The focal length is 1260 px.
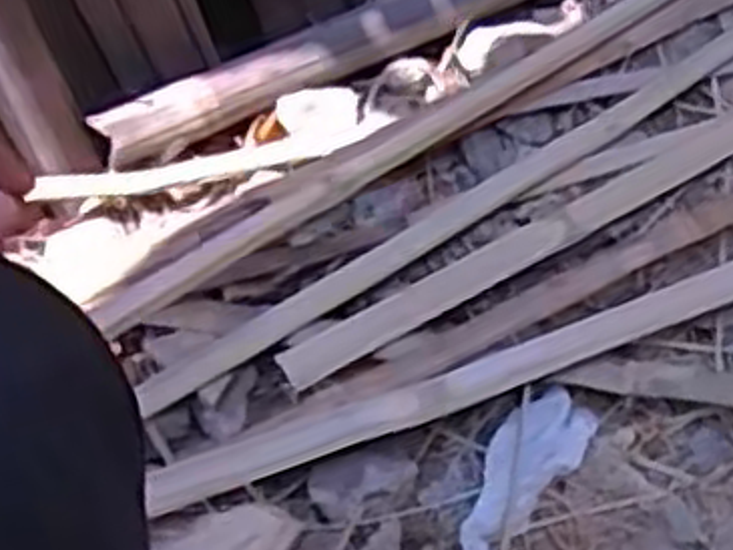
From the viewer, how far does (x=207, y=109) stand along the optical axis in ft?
3.060

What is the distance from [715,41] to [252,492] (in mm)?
501

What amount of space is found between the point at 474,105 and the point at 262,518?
13.27 inches

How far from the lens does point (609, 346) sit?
2.632ft

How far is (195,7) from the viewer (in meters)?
0.923

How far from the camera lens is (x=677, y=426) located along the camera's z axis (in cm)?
81.0

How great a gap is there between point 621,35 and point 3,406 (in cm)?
65.1

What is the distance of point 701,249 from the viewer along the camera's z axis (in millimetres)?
851

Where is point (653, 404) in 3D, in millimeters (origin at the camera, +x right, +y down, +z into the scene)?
(188, 85, 810)

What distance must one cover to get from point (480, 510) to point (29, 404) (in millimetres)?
394

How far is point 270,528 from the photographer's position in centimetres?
78.7

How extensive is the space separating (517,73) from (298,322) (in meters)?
0.254

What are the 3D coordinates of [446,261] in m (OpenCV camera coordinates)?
(0.056, -0.009, 0.872)

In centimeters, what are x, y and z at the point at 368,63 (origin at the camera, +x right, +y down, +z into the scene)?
(0.2, -16.3, 97.0)

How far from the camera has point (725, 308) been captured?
82.5 centimetres

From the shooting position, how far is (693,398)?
0.784 metres

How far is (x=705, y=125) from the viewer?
92.7 centimetres
